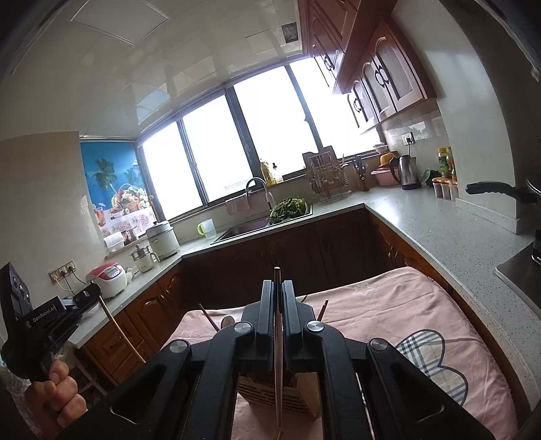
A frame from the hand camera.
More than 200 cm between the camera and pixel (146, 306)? nope
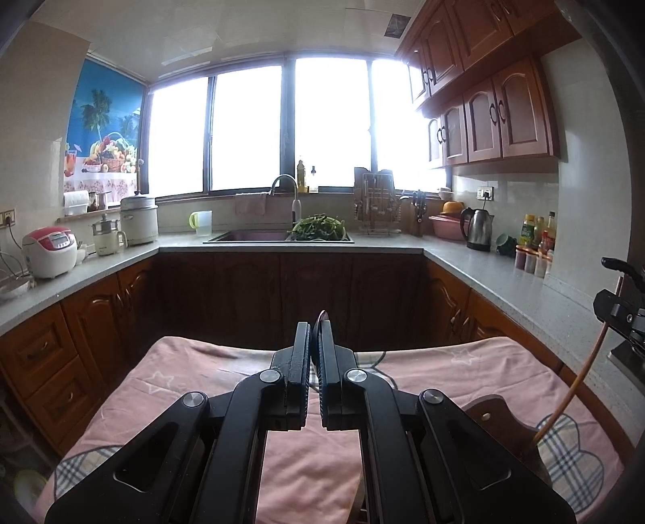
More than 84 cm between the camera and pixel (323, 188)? yep
